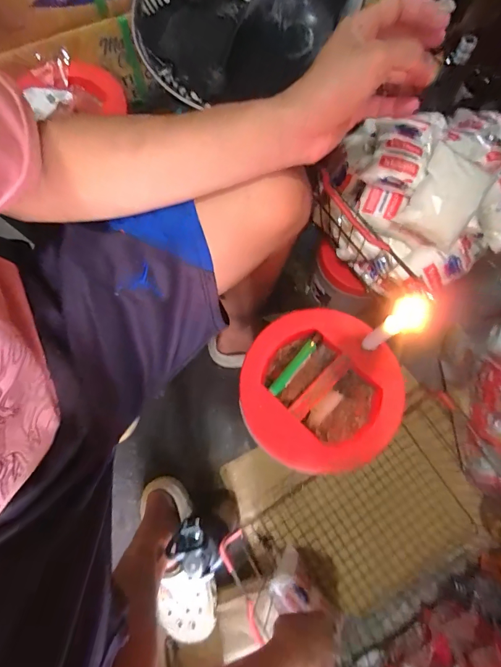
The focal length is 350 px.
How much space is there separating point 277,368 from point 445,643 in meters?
0.588

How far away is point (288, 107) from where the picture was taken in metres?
0.276

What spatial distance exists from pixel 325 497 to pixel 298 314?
55.3cm

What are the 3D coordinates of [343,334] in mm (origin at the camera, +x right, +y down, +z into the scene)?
(98, 1, 366)

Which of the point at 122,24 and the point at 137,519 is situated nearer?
the point at 122,24

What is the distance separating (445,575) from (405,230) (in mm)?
676

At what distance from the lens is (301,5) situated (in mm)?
422

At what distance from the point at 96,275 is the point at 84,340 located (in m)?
0.078

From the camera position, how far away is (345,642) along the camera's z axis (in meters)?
0.670

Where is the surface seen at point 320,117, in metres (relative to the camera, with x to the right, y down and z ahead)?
(0.054, -0.169, 0.270)

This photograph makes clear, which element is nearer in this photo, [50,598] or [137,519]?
[50,598]

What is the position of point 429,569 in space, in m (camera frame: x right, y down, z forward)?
(0.357, 0.472, 0.699)

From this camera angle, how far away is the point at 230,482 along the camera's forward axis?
76.1 cm

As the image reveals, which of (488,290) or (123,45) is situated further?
(488,290)

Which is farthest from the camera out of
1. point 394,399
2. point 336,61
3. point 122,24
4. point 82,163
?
point 122,24

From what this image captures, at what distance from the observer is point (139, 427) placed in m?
0.800

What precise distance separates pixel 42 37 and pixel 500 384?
2.827ft

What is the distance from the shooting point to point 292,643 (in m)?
0.421

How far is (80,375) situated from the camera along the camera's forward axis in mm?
406

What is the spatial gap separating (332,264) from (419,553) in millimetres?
617

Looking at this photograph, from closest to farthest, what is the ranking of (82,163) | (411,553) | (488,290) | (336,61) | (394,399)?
1. (336,61)
2. (82,163)
3. (394,399)
4. (411,553)
5. (488,290)

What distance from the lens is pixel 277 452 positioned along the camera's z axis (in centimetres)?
34.0

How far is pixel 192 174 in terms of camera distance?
1.006 feet
